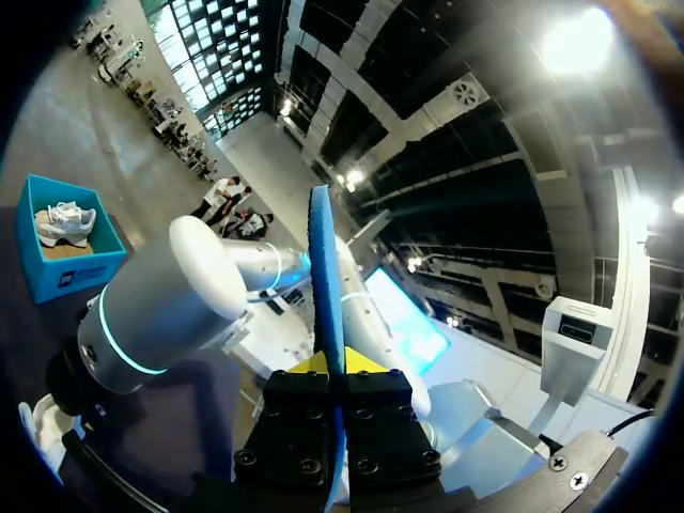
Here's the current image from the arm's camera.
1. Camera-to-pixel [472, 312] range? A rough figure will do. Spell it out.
Nineteen feet
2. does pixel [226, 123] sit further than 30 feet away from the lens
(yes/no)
No
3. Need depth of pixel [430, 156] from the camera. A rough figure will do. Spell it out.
Thirteen feet
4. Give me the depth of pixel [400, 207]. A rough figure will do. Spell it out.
Twenty feet
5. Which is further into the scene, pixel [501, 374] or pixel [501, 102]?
Pixel [501, 102]
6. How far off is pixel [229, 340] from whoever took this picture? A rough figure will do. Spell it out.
Four feet
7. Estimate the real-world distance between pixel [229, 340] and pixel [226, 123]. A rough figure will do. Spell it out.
Twenty-seven feet
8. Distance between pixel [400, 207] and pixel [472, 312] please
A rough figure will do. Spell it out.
Twelve feet
